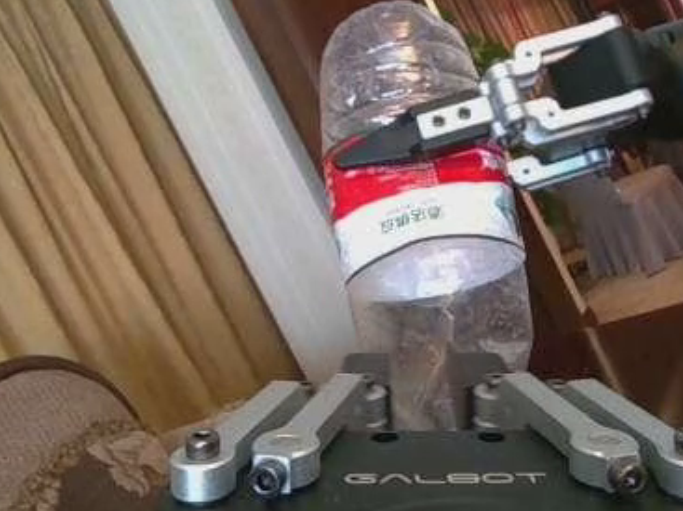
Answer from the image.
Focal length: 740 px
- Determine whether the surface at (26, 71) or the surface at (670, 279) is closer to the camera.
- The surface at (26, 71).
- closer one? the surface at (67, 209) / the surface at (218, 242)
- The surface at (67, 209).
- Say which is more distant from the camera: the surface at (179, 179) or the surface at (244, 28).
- The surface at (179, 179).
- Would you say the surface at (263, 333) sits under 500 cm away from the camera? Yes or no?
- Yes.
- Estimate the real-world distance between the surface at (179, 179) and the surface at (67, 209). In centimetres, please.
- 51 cm.
